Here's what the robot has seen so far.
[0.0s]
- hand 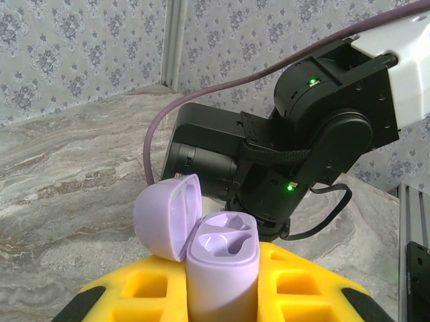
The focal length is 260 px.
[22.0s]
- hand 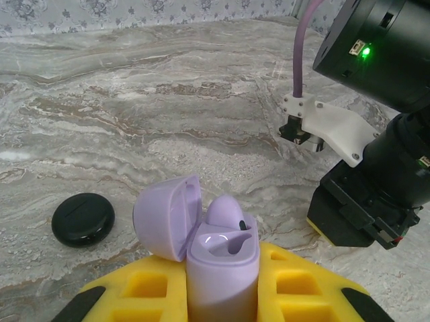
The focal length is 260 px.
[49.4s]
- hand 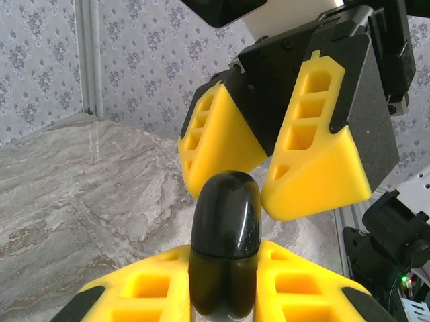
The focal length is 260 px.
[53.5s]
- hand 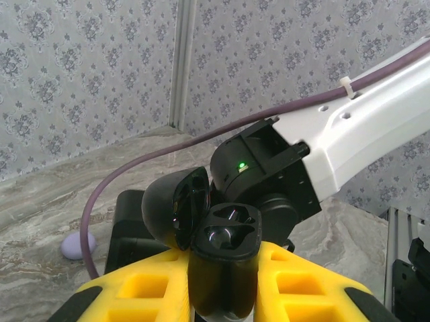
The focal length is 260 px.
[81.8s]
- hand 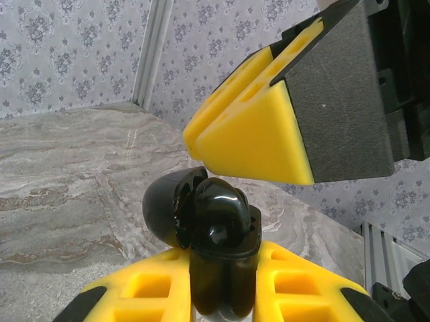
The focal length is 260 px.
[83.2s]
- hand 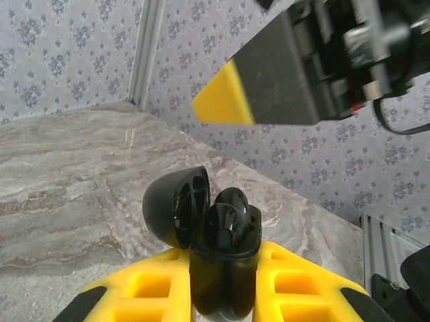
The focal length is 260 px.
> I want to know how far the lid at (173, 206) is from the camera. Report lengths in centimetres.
Roughly 6.7 cm.
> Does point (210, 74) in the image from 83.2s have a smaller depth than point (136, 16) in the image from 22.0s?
No.
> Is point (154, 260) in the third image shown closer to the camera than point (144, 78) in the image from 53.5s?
Yes.
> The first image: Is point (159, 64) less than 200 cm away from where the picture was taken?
Yes.
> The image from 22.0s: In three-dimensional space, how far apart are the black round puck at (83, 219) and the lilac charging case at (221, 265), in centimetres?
Roughly 19.4 cm.
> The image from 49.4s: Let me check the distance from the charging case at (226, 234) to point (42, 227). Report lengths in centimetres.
Roughly 43.6 cm.
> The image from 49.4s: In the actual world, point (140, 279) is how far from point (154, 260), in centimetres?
Roughly 0.7 cm.
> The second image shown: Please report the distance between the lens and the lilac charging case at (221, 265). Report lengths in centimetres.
Roughly 5.9 cm.
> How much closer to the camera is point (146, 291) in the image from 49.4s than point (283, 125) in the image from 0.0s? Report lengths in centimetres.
12.0 cm.
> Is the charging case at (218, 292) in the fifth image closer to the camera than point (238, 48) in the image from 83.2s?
Yes.
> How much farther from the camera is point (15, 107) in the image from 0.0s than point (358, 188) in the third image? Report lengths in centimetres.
43.3 cm.
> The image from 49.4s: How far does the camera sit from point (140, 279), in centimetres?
Roughly 6.8 cm.
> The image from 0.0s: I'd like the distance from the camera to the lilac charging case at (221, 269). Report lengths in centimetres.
Roughly 6.2 cm.
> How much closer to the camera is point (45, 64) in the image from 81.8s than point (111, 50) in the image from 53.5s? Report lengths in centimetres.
11.9 cm.
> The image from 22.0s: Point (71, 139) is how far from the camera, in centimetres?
Roughly 29.4 cm.
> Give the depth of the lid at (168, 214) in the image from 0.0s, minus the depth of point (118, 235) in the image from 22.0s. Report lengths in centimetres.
-16.9 cm.
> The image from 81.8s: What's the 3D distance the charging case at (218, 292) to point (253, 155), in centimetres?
Roughly 4.1 cm.
